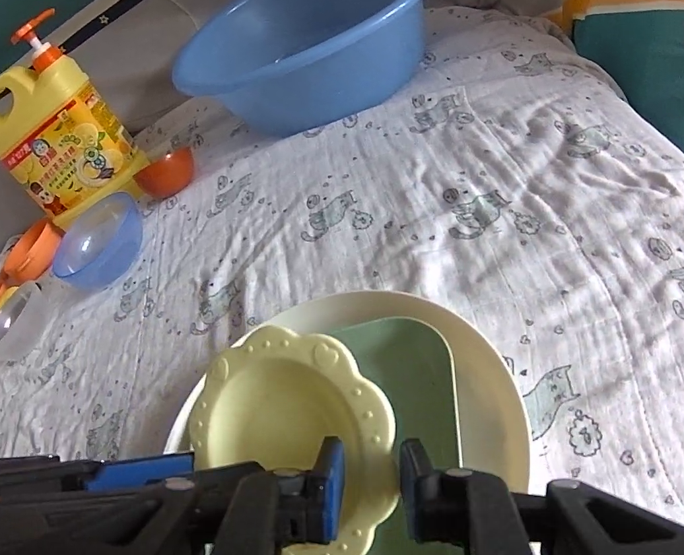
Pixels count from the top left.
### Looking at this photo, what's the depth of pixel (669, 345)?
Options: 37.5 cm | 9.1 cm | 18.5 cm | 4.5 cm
18.5 cm

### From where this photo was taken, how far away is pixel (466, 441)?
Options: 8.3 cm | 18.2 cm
18.2 cm

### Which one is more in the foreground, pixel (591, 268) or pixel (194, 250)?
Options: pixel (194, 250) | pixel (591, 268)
pixel (591, 268)

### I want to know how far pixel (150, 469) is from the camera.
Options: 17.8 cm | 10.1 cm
17.8 cm

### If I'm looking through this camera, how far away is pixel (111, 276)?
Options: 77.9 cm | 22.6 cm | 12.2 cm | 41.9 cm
41.9 cm

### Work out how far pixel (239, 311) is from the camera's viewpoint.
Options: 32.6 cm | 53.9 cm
32.6 cm

